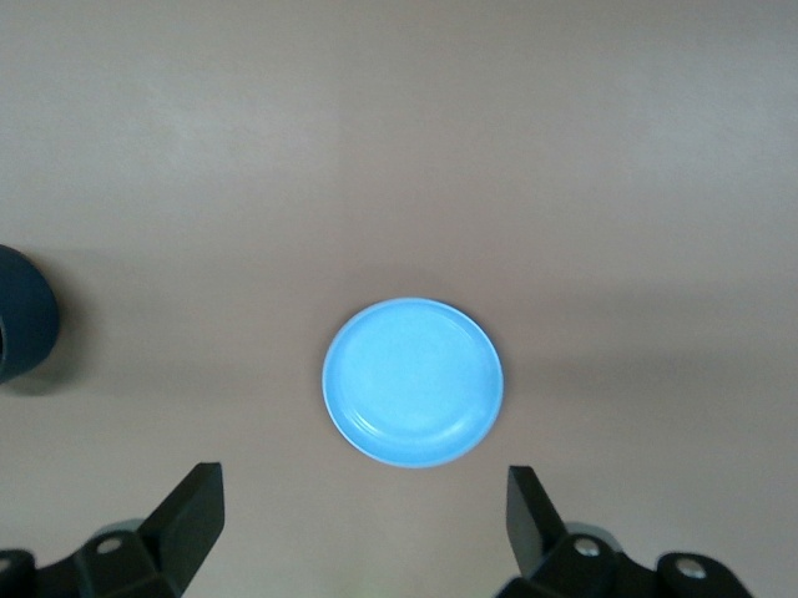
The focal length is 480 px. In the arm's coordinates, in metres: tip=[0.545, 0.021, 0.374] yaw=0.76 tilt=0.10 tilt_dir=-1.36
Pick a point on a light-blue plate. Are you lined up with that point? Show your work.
Light-blue plate: at (412, 376)
Going straight down, the gripper lands at: (405, 288)
Error right in the image ≈ 0.007 m
Error up in the image ≈ -0.099 m
Image right, in the arm's axes = (cos(yaw), sin(yaw)) = (cos(0.76), sin(0.76)) = (0.725, 0.689)
Image up, in the arm's axes = (-sin(yaw), cos(yaw)) = (-0.689, 0.725)
Move = error right × image right + error up × image up = 0.007 × (0.725, 0.689) + (-0.099) × (-0.689, 0.725) = (0.073, -0.067) m
New position = tip + move = (0.545, 0.021) + (0.073, -0.067) = (0.618, -0.046) m
Distance to move = √(0.073² + (-0.067)²) = 0.099 m
Lined up (within 0.02 m)? 0.099 ≥ 0.02, so no
